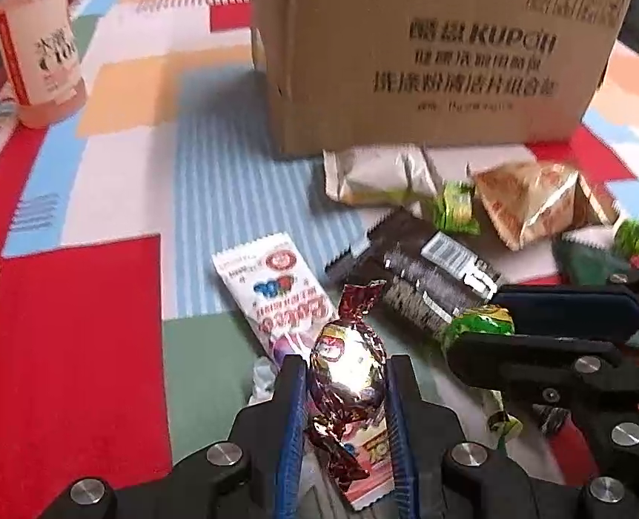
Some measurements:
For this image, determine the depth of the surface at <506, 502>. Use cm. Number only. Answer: 6.4
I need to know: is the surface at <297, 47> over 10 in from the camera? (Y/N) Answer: N
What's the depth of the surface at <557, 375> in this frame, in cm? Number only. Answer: 10.4
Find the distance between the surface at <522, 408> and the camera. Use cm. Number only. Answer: 17.0
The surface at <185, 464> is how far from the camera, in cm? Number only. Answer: 7.8
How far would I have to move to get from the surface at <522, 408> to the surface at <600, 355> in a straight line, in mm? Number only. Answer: 79
